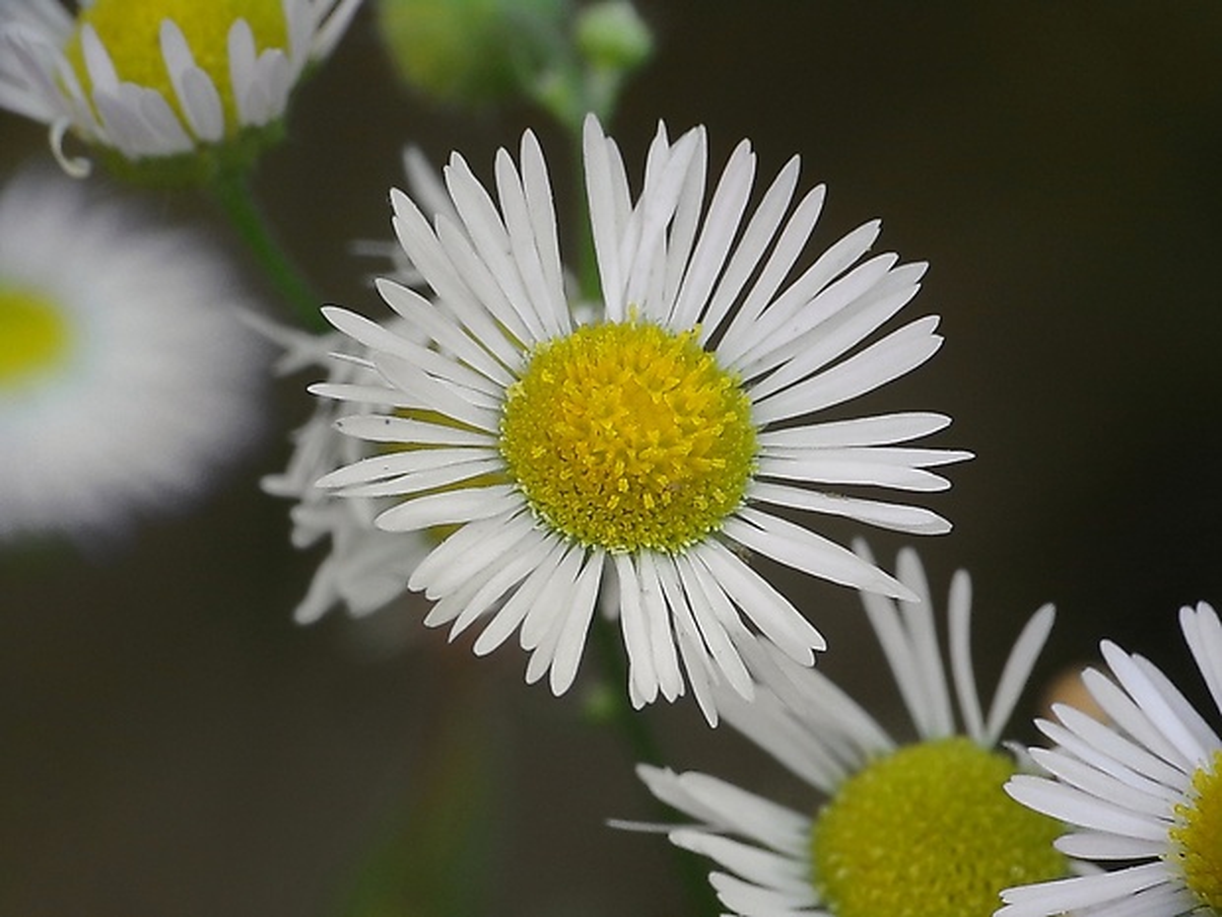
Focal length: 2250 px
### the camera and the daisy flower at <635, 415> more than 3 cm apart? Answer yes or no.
yes

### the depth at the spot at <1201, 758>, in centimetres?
5.9 cm

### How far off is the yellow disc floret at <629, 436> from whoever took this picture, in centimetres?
6.0 cm

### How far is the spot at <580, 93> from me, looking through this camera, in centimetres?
7.2 cm

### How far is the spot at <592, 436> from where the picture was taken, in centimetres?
6.0 cm

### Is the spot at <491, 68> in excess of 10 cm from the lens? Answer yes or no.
no

